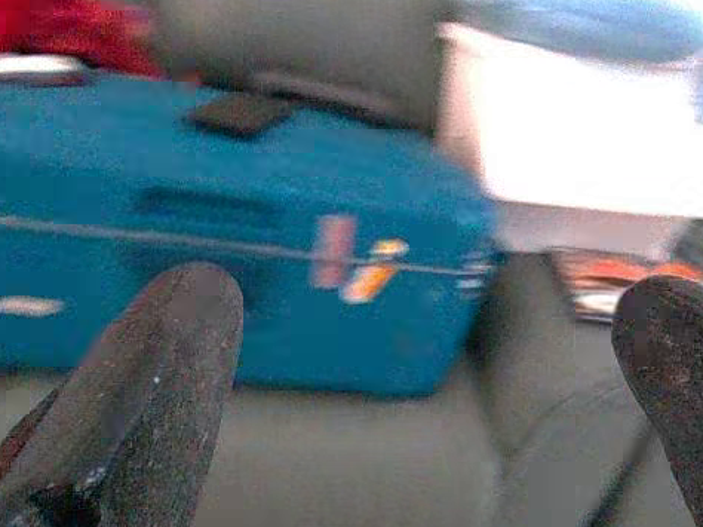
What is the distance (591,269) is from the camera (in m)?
0.797

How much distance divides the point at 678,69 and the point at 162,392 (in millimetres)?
829

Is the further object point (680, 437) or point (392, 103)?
point (392, 103)

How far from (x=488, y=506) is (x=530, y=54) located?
0.545 meters

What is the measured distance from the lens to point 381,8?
989 mm

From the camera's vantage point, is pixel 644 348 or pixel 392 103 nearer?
pixel 644 348

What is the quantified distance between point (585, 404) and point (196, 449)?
0.665 m

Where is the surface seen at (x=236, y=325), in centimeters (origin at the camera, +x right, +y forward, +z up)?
(-1.8, 9.9, -1.0)

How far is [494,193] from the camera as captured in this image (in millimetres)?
738

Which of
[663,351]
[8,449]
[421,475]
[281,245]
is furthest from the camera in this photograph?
[421,475]

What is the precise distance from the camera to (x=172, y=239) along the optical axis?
56.9cm

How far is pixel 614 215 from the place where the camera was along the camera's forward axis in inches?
32.28

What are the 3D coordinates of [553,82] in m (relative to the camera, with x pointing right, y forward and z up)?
(0.249, 0.718, 0.223)

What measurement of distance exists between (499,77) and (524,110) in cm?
5.1

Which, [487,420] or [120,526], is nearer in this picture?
[120,526]

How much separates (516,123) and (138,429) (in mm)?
723

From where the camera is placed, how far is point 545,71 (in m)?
0.715

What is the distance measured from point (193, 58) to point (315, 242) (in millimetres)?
536

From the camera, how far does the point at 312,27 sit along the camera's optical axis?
0.972 m

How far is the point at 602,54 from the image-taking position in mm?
697

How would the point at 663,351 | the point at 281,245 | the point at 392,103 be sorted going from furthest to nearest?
the point at 392,103 > the point at 281,245 > the point at 663,351

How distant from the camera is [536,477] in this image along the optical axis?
2.468ft

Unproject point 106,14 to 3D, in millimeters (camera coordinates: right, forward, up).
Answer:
(-339, 843, 346)
